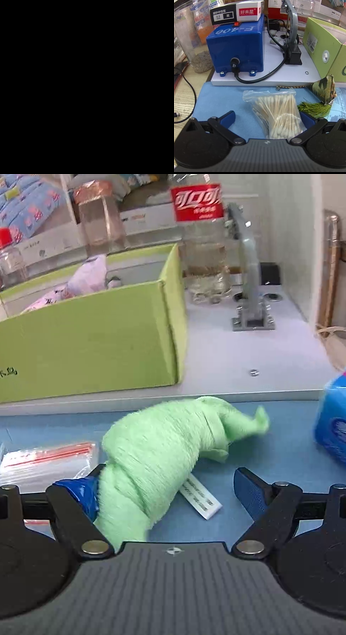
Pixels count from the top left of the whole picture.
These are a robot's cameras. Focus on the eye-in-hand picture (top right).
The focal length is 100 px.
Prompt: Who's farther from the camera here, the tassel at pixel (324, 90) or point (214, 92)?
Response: Point (214, 92)

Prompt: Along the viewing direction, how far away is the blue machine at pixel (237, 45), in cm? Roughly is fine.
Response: 14 centimetres

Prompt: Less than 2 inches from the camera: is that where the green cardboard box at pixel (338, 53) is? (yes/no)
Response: No

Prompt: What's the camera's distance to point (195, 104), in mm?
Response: 166 millimetres

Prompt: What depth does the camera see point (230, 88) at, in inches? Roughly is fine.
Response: 7 inches

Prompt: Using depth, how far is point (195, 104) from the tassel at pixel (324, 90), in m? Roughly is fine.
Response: 0.24 metres

